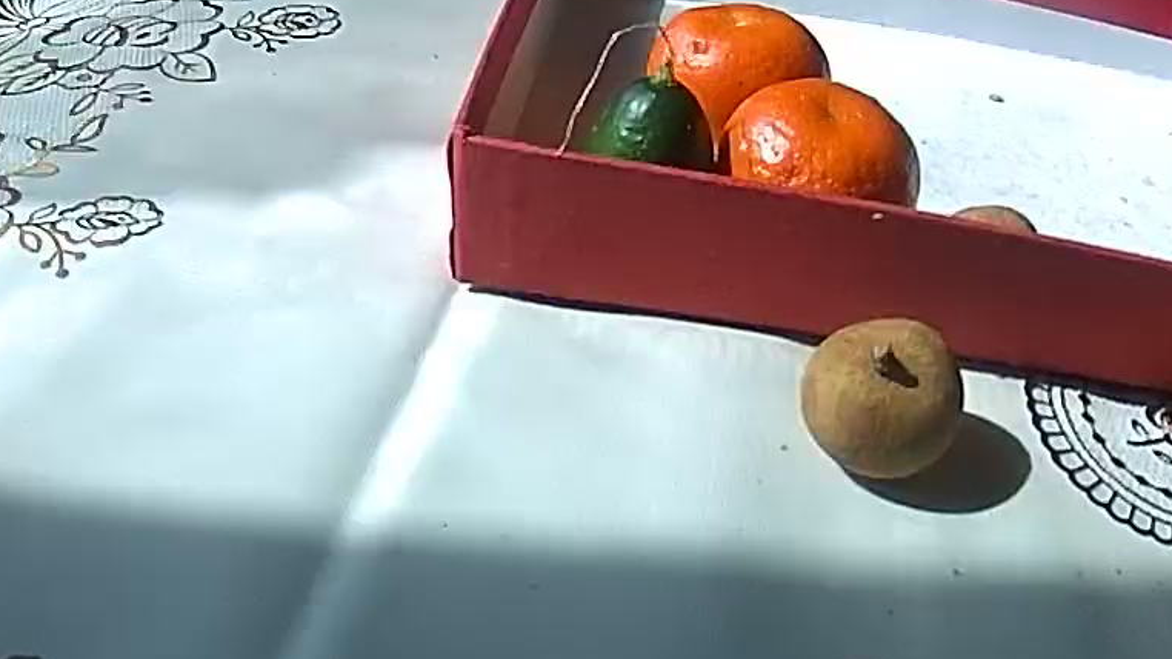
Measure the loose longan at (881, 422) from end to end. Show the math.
Physical size ≈ 2.8 cm
Opposite edges: (881, 319), (881, 482)
Size in the image = 482 - 319 = 163 px
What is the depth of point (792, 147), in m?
0.215
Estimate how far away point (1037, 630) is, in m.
0.166
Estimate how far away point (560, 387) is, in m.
0.211
